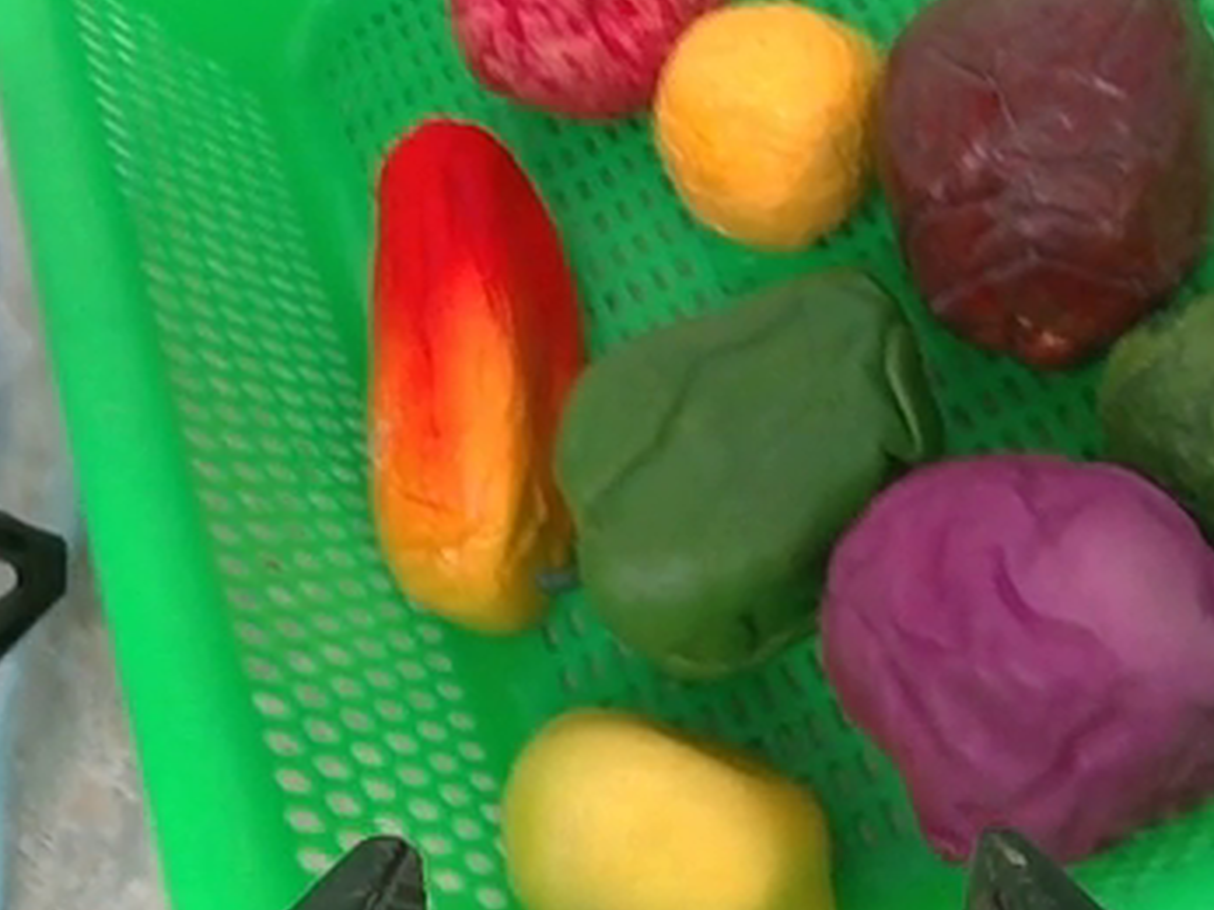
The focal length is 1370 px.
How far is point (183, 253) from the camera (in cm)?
29.8
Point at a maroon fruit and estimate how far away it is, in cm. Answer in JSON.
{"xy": [1054, 99], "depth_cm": 25.1}
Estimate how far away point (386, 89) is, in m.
0.40
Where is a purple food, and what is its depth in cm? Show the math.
Location: (1040, 635)
Opposite edges: (950, 460), (1135, 829)
Size in the image = √((1135 - 950)² + (829 - 460)²) = 413 px
True size ≈ 6.6 cm
Depth = focal length × true size / size in the image = 1370 × 6.6 / 413 = 21.9 cm
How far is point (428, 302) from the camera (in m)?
0.30
